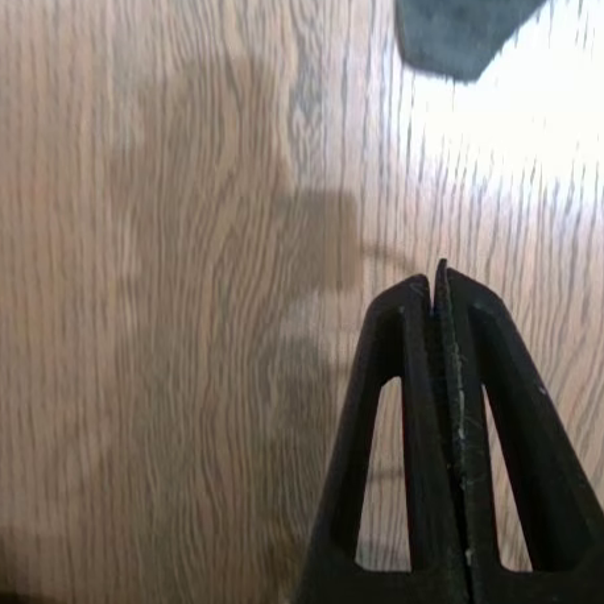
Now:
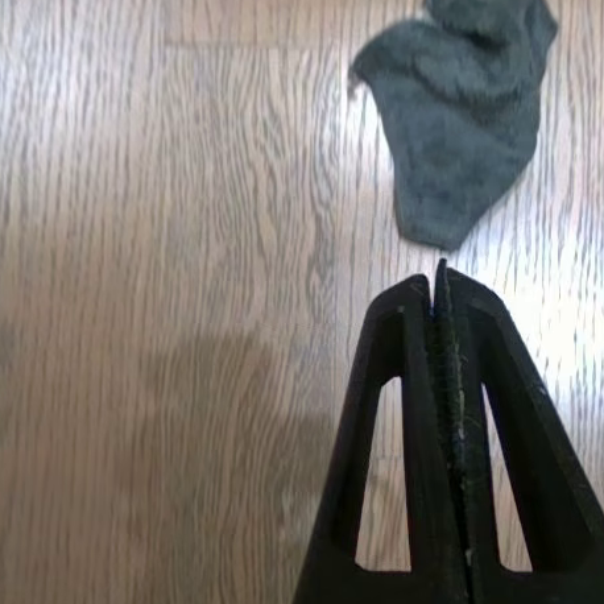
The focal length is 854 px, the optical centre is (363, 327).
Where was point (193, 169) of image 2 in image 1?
out of view
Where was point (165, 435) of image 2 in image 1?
[130, 305]
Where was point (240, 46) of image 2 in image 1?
out of view
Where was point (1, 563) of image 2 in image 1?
out of view
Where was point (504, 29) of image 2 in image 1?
out of view
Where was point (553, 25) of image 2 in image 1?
out of view
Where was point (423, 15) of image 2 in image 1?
out of view
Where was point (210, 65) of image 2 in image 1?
out of view
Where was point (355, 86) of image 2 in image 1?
out of view
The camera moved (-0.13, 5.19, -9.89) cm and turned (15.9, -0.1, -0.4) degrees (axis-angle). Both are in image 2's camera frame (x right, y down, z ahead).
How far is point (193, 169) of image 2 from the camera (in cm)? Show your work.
Same point in image 1: out of view, so can't triangulate
Estimated depth ≈ 61.1 cm
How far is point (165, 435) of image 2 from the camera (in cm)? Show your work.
Same point in image 1: (130, 305)
Lens distortion: small
With the camera's turn undone = (130, 305) rotated by (-15.9, 0.1, 0.4) degrees = (124, 545)
Shift in y = 545 − 435 = 110 px
Pixels from centre = 545 − 327 = 218 px
Depth = (focal length × move down − pixels from centre × move ahead) ÷ shift = (854 × 5.19 − 218 × (-9.89)) ÷ 110 = (4432.26 − (-2156.02)) ÷ 110 = 6588.28 ÷ 110 = 59.9 cm
